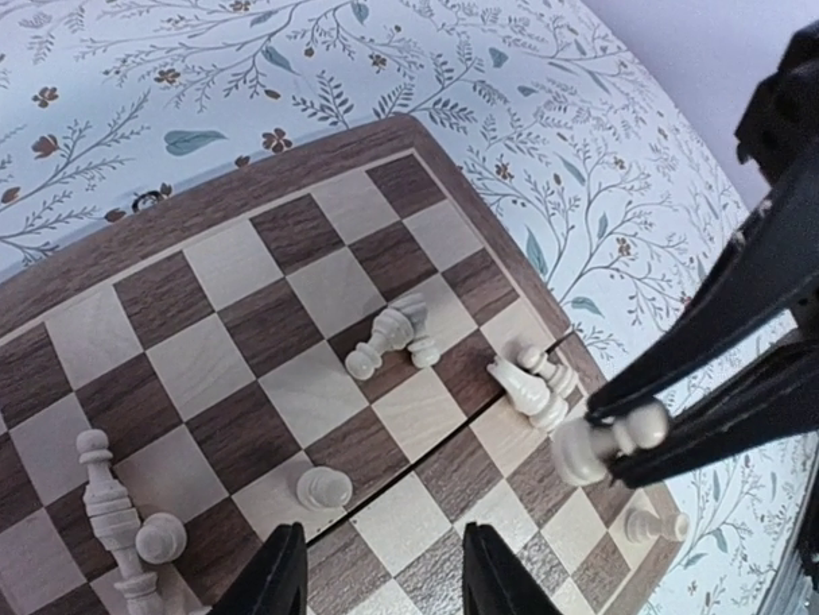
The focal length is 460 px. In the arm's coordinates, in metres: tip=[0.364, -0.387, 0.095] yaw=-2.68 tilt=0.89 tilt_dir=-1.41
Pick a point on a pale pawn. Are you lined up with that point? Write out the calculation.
Pale pawn: pixel (583, 447)
Going straight down, the gripper lands at: (325, 526)
Gap right in the image ≈ 0.036 m
Gap up in the image ≈ 0.019 m
Image right, in the arm's axes = (cos(yaw), sin(yaw)) = (cos(-2.68), sin(-2.68)) = (-0.895, -0.445)
Image up, in the arm's axes = (-sin(yaw), cos(yaw)) = (0.445, -0.895)
Move = gap right * image right + gap up * image up = 0.036 * (-0.895, -0.445) + 0.019 * (0.445, -0.895) = (-0.024, -0.033) m
New position = tip + move = (0.364, -0.387) + (-0.024, -0.033) = (0.340, -0.420) m
Length of the move = sqrt((-0.024)^2 + (-0.033)^2) = 0.041 m
Lined up (within 0.02 m)? 0.041 >= 0.02, so no
